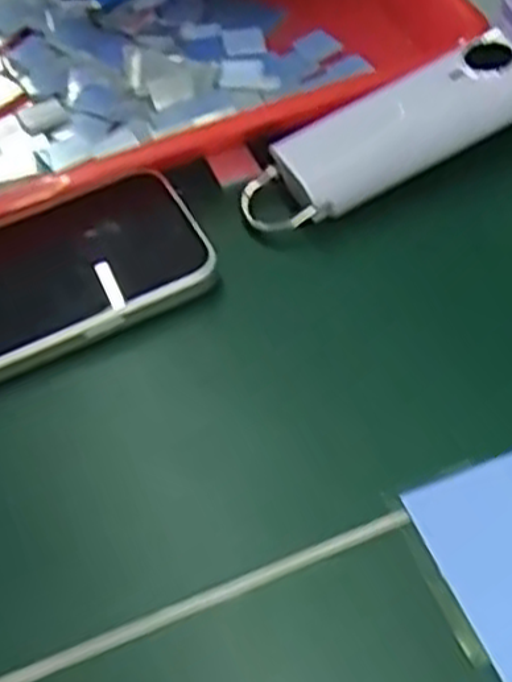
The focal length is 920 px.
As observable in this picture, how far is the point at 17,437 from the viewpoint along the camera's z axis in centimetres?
37.6

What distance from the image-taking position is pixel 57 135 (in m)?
0.417

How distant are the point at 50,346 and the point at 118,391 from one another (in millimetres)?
38

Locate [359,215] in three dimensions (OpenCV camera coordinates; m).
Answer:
(0.044, -0.053, 0.396)

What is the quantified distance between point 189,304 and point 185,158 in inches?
2.80

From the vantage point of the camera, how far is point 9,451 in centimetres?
37.9

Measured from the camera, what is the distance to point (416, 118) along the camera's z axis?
0.399 m

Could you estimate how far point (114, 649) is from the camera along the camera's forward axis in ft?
0.950

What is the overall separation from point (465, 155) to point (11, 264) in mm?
201

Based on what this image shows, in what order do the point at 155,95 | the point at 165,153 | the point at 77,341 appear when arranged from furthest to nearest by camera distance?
the point at 155,95
the point at 165,153
the point at 77,341

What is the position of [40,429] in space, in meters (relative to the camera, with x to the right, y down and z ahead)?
(-0.089, 0.037, 0.378)

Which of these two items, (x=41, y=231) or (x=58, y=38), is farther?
(x=58, y=38)

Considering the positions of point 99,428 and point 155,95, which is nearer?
point 99,428

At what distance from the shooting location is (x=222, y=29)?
47.2cm

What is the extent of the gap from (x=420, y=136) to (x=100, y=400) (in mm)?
177

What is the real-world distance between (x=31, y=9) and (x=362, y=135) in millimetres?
190

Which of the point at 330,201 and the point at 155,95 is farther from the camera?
the point at 155,95

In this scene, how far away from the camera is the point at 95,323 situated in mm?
359

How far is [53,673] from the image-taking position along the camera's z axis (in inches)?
11.29

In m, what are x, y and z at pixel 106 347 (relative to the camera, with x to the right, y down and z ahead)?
(-0.060, 0.003, 0.368)

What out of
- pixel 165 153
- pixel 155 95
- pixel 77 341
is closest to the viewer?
pixel 77 341

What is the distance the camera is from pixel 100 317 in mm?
358

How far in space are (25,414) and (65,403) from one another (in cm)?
1.6
